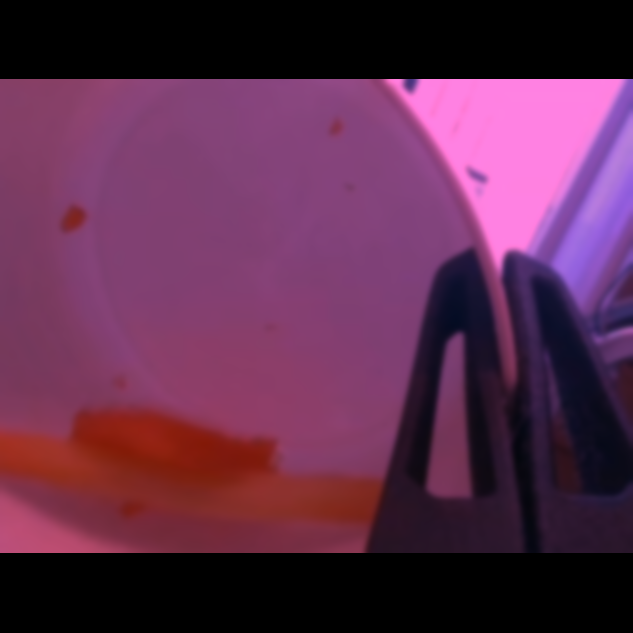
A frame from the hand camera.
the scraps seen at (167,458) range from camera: 17 cm
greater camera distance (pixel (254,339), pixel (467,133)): pixel (467,133)
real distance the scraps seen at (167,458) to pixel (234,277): 4 cm
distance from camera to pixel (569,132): 153 cm
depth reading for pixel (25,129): 15 cm
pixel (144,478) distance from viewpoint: 16 cm
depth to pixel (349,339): 15 cm
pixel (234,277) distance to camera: 16 cm
